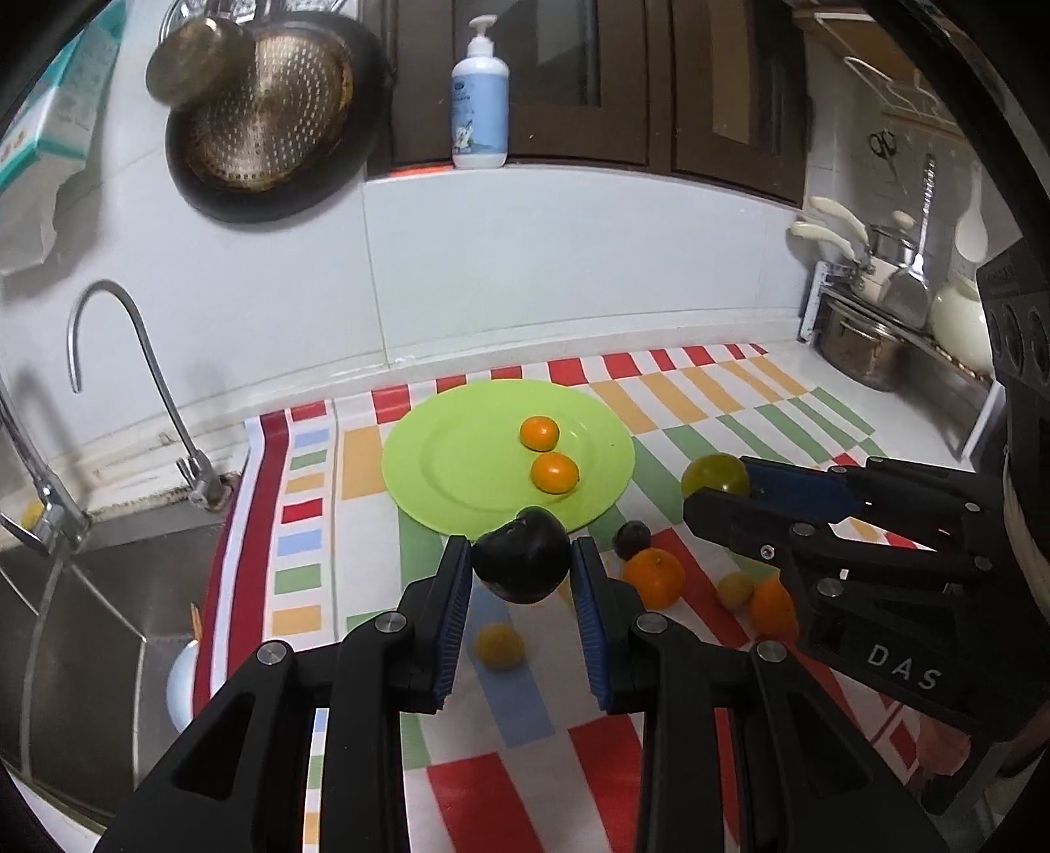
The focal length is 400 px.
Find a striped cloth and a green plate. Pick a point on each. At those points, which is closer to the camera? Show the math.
Striped cloth: at (519, 765), depth: about 16.3 cm
Green plate: at (457, 463), depth: about 34.8 cm
Depths: 16.3 < 34.8
Closer to the camera: striped cloth
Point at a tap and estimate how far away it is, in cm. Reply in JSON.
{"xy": [209, 493], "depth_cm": 32.2}
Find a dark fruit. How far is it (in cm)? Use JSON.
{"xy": [632, 537], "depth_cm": 26.3}
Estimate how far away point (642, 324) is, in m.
0.504
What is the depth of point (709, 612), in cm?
23.2
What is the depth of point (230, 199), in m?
0.237
